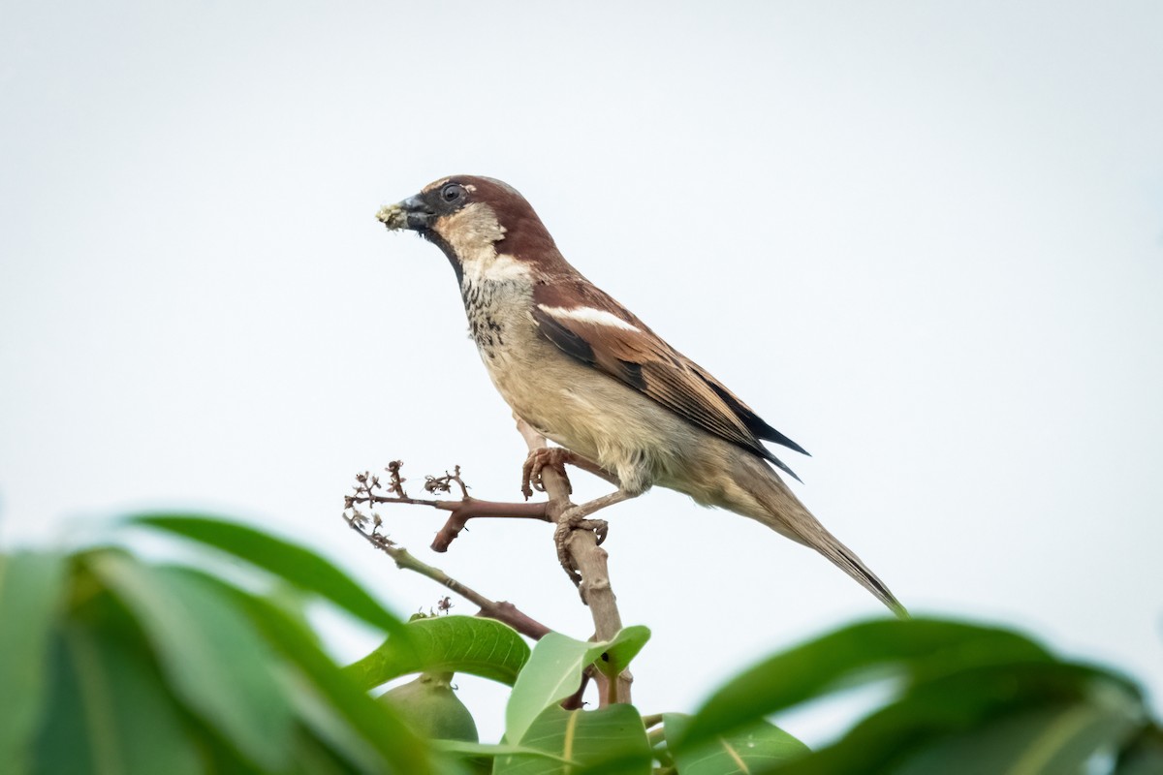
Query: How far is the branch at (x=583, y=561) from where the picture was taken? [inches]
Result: Approx. 19in.
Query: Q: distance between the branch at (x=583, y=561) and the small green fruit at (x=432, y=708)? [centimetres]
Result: Approx. 10cm.
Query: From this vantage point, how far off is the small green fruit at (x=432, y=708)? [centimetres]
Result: Approx. 38cm.
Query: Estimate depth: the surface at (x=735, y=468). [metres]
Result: Approx. 0.70m.
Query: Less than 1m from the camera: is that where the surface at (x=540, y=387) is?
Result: Yes.
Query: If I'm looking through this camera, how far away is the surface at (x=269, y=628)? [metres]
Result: Approx. 0.27m.
